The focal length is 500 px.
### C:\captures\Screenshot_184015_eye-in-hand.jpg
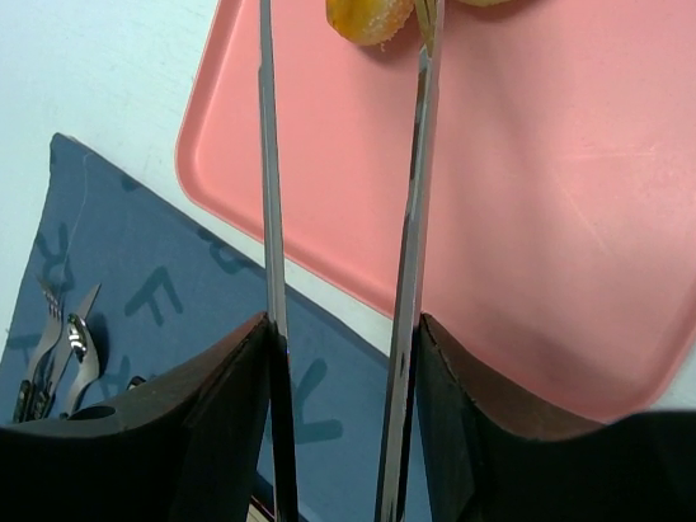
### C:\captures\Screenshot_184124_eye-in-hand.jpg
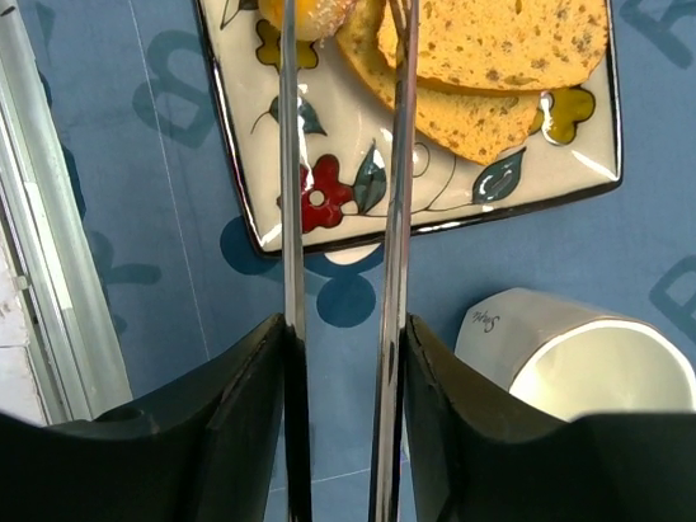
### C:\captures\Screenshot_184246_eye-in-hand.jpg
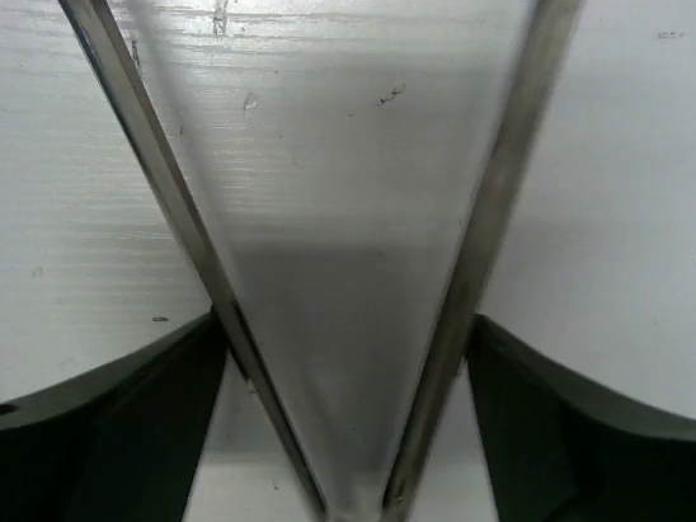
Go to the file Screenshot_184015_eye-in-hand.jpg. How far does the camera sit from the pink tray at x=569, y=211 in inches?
8.4 inches
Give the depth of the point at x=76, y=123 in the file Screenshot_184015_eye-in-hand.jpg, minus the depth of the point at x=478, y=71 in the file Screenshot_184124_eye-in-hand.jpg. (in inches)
7.4 inches
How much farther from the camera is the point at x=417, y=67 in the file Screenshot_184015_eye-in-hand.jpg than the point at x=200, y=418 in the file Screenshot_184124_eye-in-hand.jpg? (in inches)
7.1 inches
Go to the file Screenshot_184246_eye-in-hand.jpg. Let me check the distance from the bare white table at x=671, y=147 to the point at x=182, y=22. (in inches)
5.4 inches
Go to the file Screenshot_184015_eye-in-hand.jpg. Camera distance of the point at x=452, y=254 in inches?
9.5 inches
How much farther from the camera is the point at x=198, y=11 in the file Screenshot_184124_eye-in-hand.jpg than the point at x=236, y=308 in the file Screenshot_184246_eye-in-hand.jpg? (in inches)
4.3 inches
